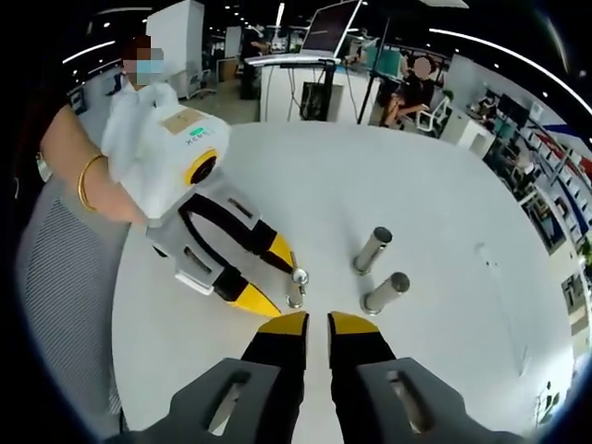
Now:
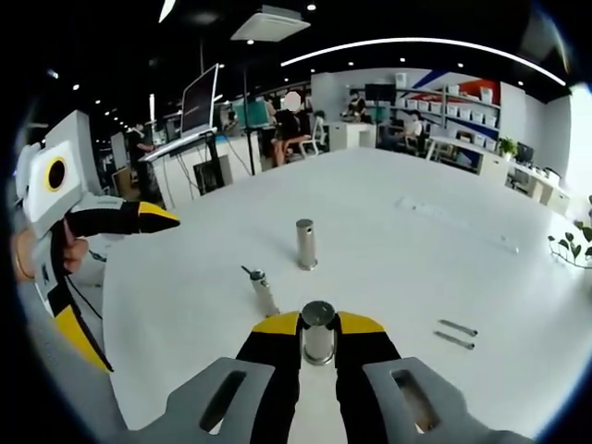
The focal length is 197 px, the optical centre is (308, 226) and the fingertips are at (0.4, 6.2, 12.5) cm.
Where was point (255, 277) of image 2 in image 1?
[295, 281]
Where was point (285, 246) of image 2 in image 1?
[352, 237]
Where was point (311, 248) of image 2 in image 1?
[374, 262]
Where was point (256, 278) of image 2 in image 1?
[296, 282]
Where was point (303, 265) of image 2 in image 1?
[357, 268]
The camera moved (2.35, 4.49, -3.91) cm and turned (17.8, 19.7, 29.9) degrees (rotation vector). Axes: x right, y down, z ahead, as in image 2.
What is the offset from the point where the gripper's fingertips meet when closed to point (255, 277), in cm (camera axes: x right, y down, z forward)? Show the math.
Same point in image 1: (295, 281)
Lens distortion: small
Without the rotation = (295, 281) rotated by (-17.8, -19.7, -29.9) degrees = (273, 378)
Disparity in y = 378 − 277 = 101 px
Pixels from centre = 378 − 226 = 152 px
Depth = (focal length × move down − pixels from centre × move ahead) / disparity = (197 × 4.49 − 152 × (-3.91)) / 101 = (884.53 − (-594.32)) / 101 = 1478.85 / 101 = 14.6 cm
Right of the camera ≈ -4.1 cm
Down from the camera ≈ 4.1 cm
Offset = (right, down, depth) − fingertips = (-4.1, 4.1, 14.6) − (0.4, 6.2, 12.5) = (-4.5, -2.1, 2.1) cm
Between the fingers? no
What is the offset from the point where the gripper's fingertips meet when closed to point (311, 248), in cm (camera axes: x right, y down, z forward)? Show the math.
Same point in image 1: (374, 262)
Lens distortion: small
Without the rotation = (374, 262) rotated by (-17.8, -19.7, -29.9) degrees = (334, 301)
Disparity in y = 301 − 248 = 53 px
Pixels from centre = 301 − 226 = 75 px
Depth = (focal length × move down − pixels from centre × move ahead) / disparity = (197 × 4.49 − 75 × (-3.91)) / 53 = (884.53 − (-293.25)) / 53 = 1177.78 / 53 = 22.2 cm
Right of the camera = (x − centre x) × depth / focal length = (311 − 308) × 22.2 / 197 = 0.3 cm
Down from the camera = (y − centre y) × depth / focal length = (248 − 226) × 22.2 / 197 = 2.5 cm
Offset = (right, down, depth) − fingertips = (0.3, 2.5, 22.2) − (0.4, 6.2, 12.5) = (-0.1, -3.7, 9.7) cm
Between the fingers? no
